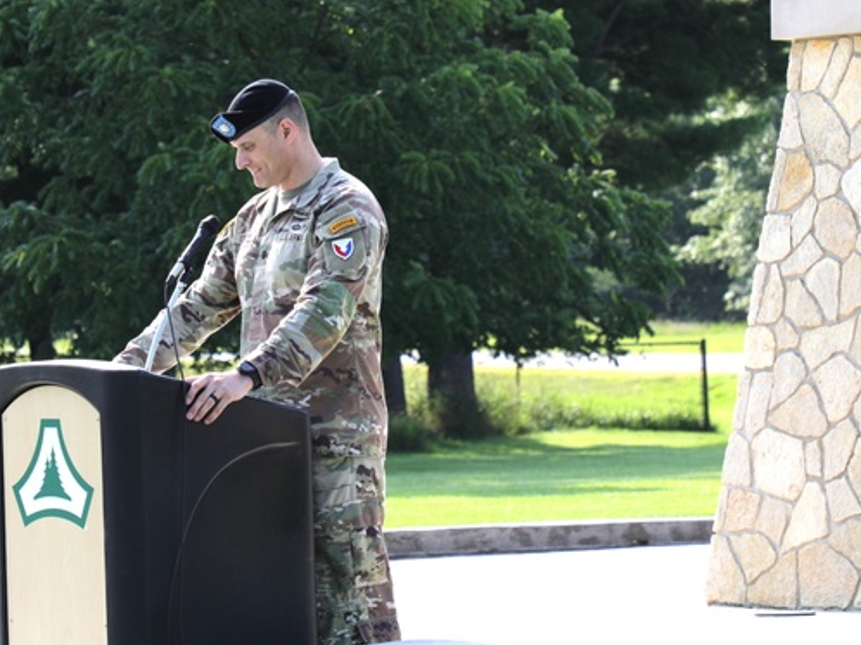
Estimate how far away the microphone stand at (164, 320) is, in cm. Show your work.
Opposite edges: (181, 268), (175, 376)
Real size ≈ 27.4 cm
Apparent size = sqrt((181 - 175)^2 + (376 - 268)^2) = 108 px
Focal length ≈ 3890 px
Depth = focal length * real size / apparent size = 3890 * 27.4 / 108 = 986.9 cm
